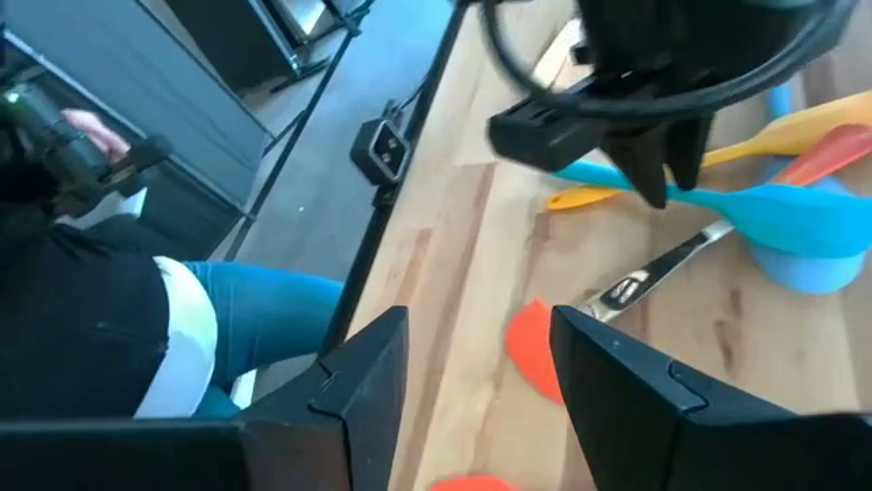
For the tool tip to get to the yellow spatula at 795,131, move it 20.6 cm to the right, 2.6 cm up and 18.2 cm forward.
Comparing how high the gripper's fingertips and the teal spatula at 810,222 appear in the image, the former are lower.
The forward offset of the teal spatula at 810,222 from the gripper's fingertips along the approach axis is 12.3 cm.
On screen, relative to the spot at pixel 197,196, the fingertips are lower.
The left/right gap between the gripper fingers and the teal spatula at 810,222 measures 18.1 cm to the right.
